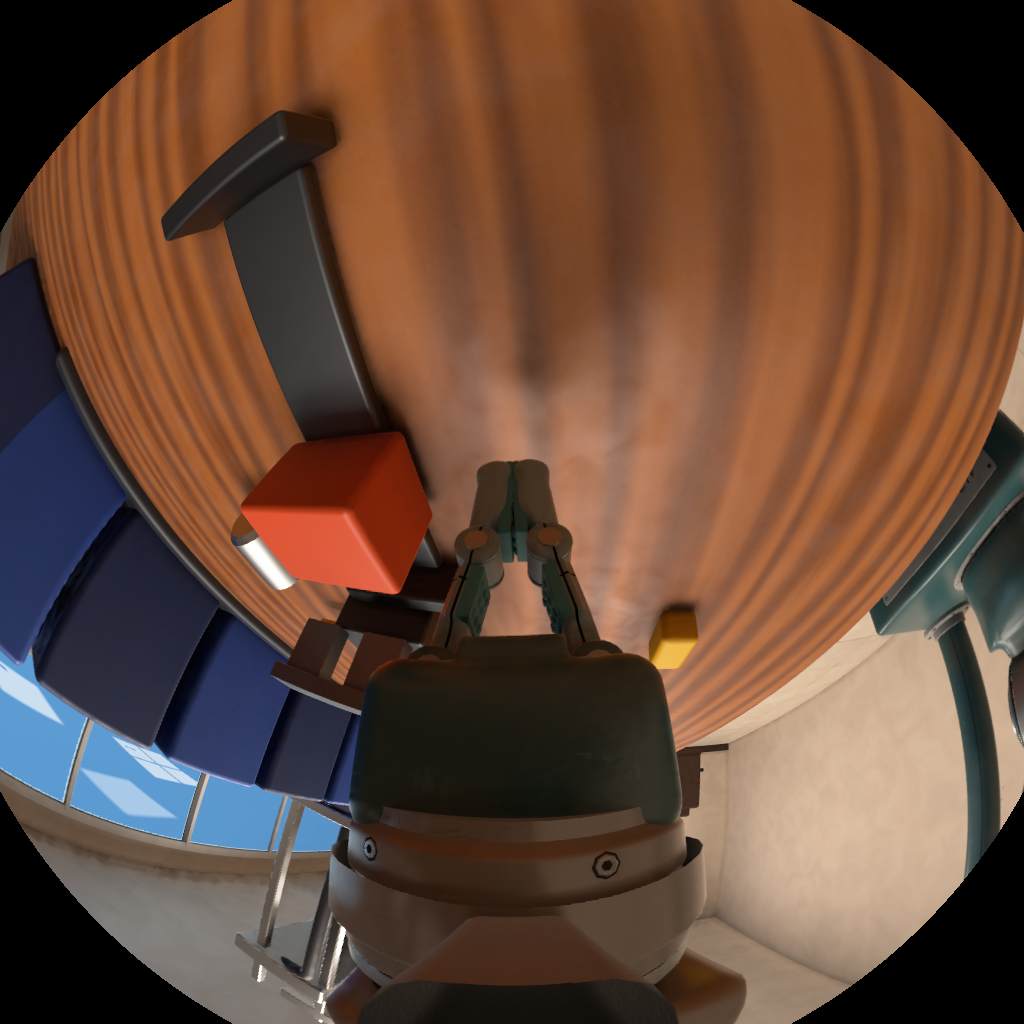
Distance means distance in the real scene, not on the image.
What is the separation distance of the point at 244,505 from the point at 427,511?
10.1cm

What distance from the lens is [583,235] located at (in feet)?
0.32

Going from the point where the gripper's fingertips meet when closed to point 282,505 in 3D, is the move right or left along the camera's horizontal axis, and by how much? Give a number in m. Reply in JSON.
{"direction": "left", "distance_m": 0.103}

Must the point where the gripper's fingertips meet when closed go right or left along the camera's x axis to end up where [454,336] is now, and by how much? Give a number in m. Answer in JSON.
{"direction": "left", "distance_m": 0.025}

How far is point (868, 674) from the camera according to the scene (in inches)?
72.90

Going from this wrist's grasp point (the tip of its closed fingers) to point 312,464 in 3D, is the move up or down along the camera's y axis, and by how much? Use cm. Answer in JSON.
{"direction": "up", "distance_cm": 1.8}

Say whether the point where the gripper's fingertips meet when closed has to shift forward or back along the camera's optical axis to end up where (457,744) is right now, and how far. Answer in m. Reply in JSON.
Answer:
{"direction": "back", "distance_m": 0.073}

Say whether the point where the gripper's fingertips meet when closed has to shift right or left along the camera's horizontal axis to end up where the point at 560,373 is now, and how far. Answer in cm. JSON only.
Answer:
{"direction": "right", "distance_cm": 2.0}

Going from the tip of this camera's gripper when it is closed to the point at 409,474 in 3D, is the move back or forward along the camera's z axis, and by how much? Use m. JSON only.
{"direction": "forward", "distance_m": 0.051}

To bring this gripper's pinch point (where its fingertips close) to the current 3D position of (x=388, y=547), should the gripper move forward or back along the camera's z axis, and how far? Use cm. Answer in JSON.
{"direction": "forward", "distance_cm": 3.3}

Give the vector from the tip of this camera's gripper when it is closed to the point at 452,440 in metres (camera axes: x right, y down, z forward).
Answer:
(-0.031, -0.031, 0.054)

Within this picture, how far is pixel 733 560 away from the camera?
0.20m

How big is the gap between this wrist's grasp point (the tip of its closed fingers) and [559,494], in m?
0.07

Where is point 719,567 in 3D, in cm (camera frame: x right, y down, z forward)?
(13.9, 3.7, 20.5)

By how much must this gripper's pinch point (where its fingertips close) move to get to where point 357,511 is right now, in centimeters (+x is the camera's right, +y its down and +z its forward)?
(-6.2, 0.5, 1.0)

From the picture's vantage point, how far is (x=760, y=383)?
120 mm

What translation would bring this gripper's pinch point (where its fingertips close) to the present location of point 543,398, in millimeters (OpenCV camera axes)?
(13, -45, 29)

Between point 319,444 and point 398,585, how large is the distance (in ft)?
0.29

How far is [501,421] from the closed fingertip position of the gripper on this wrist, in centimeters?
5.6

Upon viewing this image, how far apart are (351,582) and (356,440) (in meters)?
0.07
